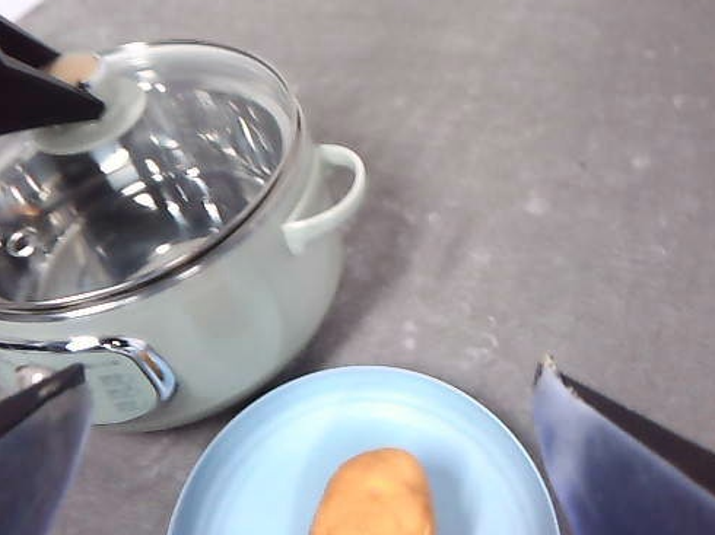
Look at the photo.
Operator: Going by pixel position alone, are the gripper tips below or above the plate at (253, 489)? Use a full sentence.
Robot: The gripper tips appear above the plate at (253, 489) in the photo.
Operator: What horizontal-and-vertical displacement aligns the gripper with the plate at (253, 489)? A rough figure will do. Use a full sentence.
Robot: To line the gripper up with the plate at (253, 489), it should move 34mm left and 193mm down.
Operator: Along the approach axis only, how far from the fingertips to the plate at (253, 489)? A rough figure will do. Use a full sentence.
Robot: Depth-wise, along the approach, the plate at (253, 489) lies in front of the fingers by 192mm.
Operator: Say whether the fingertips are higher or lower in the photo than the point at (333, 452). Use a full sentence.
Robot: The fingertips are higher in the photo.
